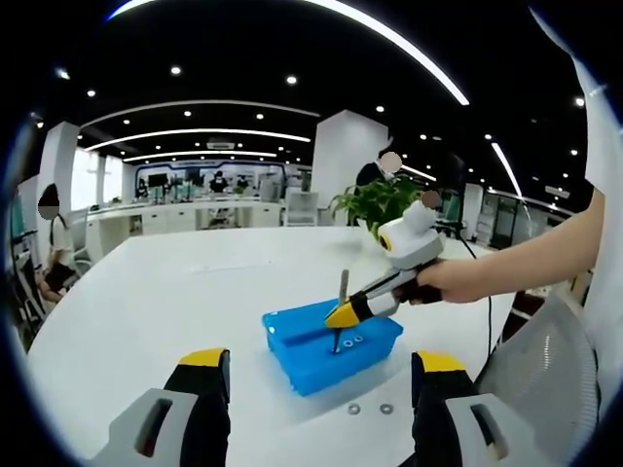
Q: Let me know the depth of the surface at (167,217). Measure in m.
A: 2.00
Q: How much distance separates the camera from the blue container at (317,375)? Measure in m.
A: 0.19
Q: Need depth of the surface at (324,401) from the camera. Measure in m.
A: 0.20
